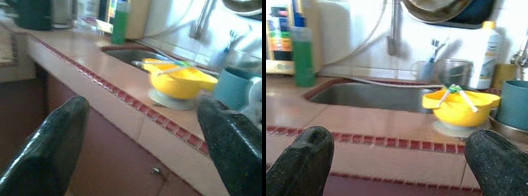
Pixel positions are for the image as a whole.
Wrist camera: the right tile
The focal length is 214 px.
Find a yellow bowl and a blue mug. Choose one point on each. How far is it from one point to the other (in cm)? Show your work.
Yellow bowl: at (459, 106), depth ≈ 35.5 cm
Blue mug: at (524, 103), depth ≈ 35.4 cm
Offset in the image plane ≈ 10.8 cm
Depth offset = 35.5 - 35.4 = 0.1 cm
Straight-line distance = sqrt(offset in the image plane^2 + depth offset^2) = sqrt(10.8^2 + 0.1^2) = 10.8 cm
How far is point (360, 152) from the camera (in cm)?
35.9
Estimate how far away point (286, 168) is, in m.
0.065
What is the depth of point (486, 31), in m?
0.705
